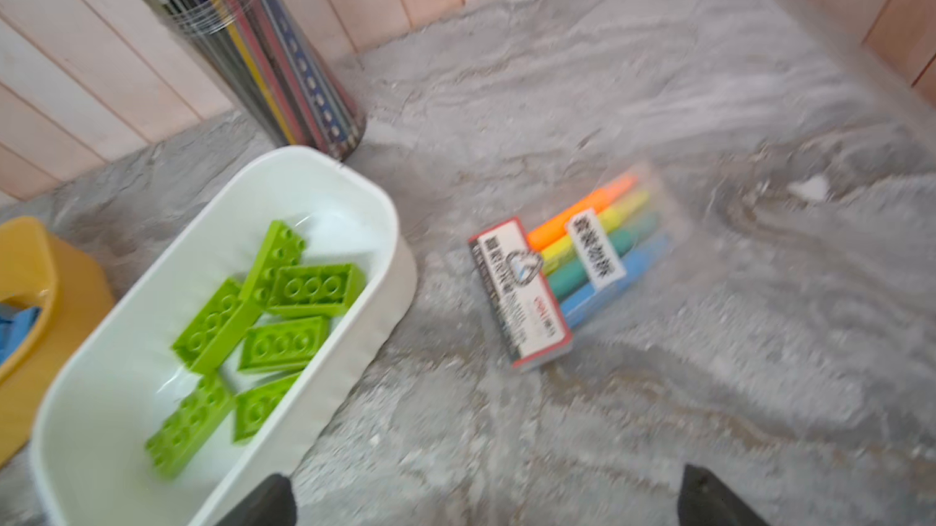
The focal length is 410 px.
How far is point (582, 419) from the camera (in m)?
0.239
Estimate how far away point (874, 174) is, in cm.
25.5
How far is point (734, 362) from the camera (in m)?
0.231
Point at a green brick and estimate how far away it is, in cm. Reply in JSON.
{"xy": [206, 406], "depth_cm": 29.3}
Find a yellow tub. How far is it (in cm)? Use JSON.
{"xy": [20, 267], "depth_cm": 38.8}
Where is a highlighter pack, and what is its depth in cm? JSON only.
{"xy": [556, 264], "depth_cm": 27.1}
